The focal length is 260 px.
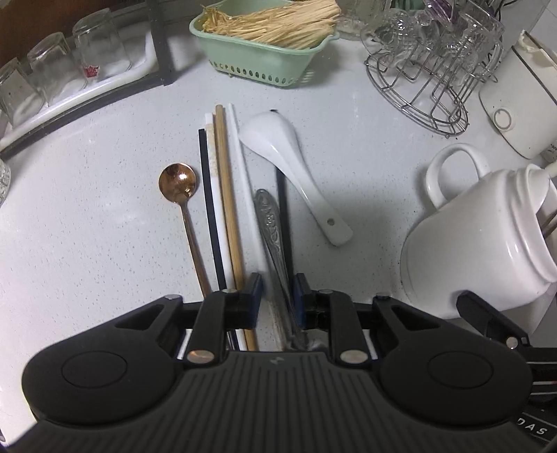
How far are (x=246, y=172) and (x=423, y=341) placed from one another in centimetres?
18.0

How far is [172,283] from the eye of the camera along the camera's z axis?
0.565 feet

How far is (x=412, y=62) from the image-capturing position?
309 millimetres

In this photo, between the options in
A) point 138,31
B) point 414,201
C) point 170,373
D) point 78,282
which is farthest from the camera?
point 138,31

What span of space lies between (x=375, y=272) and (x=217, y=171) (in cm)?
14.8

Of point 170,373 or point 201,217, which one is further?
point 201,217

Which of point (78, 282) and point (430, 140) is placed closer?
point (78, 282)

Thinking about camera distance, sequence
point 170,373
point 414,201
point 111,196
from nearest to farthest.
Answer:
point 170,373 < point 111,196 < point 414,201

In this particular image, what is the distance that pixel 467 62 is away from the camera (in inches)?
9.77

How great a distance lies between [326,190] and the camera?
0.707 ft

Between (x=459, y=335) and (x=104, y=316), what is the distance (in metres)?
0.211

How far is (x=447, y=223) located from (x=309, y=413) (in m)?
0.147

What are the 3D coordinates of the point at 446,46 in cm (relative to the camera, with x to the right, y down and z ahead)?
(22.9, -23.4, 24.1)

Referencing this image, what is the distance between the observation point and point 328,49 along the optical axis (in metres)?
0.307

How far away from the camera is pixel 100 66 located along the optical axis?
21.2 cm

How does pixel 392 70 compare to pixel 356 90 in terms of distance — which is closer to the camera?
pixel 356 90

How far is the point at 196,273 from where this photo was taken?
0.582 ft

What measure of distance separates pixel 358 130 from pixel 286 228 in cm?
13.3

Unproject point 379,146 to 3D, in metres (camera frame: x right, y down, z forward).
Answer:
(0.102, -0.074, 0.244)

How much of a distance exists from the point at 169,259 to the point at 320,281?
11.1cm

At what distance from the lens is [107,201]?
188mm

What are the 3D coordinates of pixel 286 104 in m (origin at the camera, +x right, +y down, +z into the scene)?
(0.009, -0.117, 0.249)

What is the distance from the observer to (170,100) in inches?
9.30
